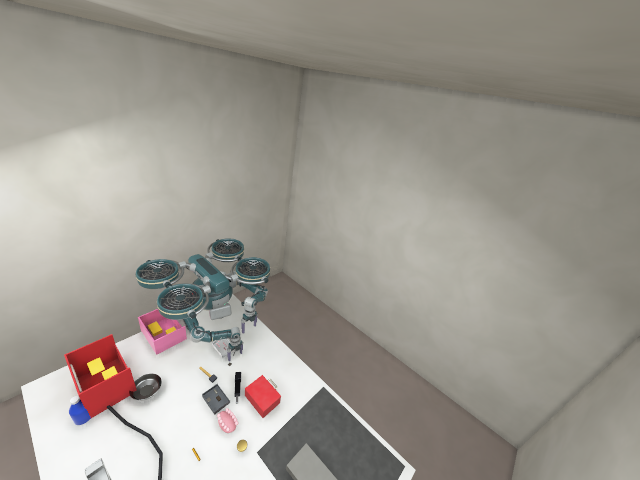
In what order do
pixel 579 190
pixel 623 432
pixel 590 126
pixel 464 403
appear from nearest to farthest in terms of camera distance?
1. pixel 623 432
2. pixel 590 126
3. pixel 579 190
4. pixel 464 403

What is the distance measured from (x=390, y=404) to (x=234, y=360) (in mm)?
1569

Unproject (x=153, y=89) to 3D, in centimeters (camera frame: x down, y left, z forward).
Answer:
(-105.0, 116.2, 190.1)

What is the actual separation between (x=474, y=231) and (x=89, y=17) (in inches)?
107.50

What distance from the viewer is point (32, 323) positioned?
1.983 m

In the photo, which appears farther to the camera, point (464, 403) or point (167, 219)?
point (464, 403)

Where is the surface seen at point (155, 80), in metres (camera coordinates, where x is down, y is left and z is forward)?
(-1.105, 1.139, 1.887)

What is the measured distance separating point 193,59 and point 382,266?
7.746 feet

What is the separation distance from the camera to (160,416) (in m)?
1.495

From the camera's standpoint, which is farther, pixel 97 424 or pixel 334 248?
pixel 334 248

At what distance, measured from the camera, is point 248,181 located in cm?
284.1

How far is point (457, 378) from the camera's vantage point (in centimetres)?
255.3

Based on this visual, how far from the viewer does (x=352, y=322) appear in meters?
3.293

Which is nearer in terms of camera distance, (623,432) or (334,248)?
(623,432)

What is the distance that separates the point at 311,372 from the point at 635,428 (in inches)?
64.84

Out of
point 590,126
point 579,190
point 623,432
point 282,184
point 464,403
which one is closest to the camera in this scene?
point 623,432

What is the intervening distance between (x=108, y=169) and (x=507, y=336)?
323.1cm

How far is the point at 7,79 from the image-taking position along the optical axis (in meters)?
1.424

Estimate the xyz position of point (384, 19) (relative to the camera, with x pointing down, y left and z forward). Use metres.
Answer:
(-0.370, -0.108, 0.457)

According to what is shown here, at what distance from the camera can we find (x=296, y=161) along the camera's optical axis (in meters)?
3.169

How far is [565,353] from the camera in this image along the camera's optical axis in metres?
1.925

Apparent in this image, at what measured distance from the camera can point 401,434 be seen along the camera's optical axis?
7.577 feet

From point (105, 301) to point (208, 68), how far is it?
2081mm
